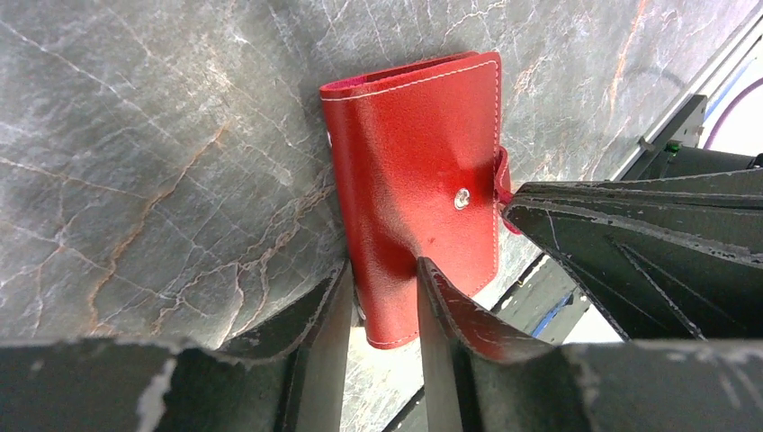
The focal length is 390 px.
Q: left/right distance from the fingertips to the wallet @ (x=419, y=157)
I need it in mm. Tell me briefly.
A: Just about 13 millimetres right.
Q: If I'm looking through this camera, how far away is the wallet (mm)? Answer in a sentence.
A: It's roughly 137 millimetres from the lens.
